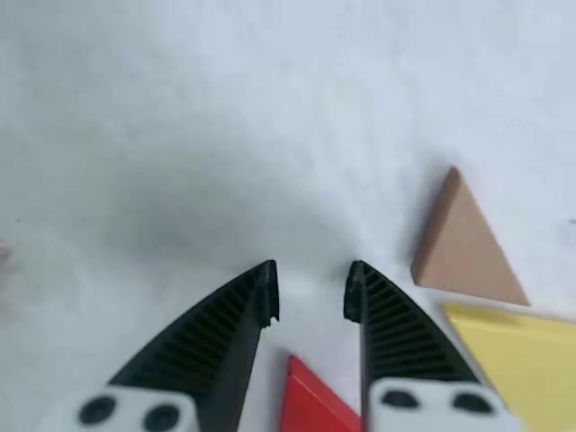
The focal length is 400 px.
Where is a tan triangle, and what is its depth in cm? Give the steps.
Pixel: (463, 244)
Opposite edges: (412, 277), (493, 234)
Span in pixels = √((493 - 412)² + (277 - 234)²) = 92 px
Actual span ≈ 2.4 cm
Distance = focal length × actual span / span in pixels = 400 × 2.4 / 92 = 10.4 cm
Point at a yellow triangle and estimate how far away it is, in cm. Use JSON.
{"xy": [522, 351], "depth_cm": 12.2}
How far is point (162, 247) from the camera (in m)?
0.122
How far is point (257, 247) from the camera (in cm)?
12.0
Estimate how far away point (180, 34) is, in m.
0.094
